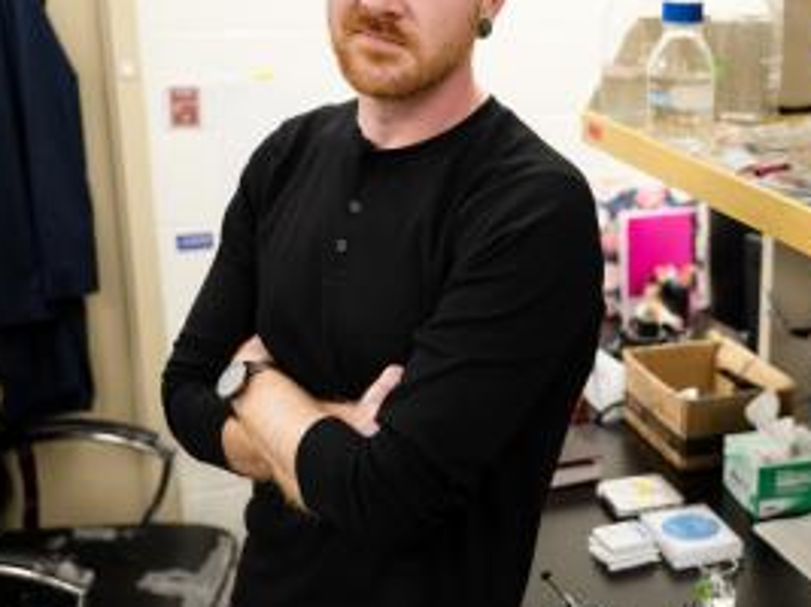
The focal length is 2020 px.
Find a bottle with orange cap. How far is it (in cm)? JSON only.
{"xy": [745, 44], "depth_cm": 263.2}
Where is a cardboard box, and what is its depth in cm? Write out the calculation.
Position in the image: (697, 396)
Endpoints: (627, 411), (791, 380)
Size in the image = sqrt((791 - 627)^2 + (411 - 380)^2) = 167 px
Physical size: about 22.8 cm
Depth = focal length * physical size / size in the image = 2020 * 22.8 / 167 = 275.8 cm
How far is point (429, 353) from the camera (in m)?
1.999
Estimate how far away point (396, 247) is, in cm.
209.6
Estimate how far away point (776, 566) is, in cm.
236.8
